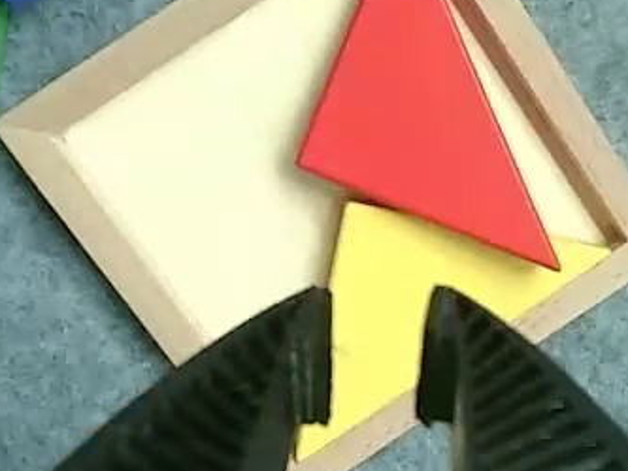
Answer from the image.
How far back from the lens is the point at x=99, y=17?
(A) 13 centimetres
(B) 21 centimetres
(B) 21 centimetres
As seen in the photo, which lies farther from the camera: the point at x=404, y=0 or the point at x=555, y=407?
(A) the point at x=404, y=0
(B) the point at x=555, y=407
(A) the point at x=404, y=0
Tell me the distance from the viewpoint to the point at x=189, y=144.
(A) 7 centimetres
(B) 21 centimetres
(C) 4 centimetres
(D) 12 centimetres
(B) 21 centimetres
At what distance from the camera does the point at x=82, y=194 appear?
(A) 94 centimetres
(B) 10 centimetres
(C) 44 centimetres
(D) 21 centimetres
(D) 21 centimetres
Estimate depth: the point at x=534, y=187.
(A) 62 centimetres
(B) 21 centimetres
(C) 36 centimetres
(B) 21 centimetres
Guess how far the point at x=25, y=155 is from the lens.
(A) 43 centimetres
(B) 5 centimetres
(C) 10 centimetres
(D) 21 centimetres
(D) 21 centimetres
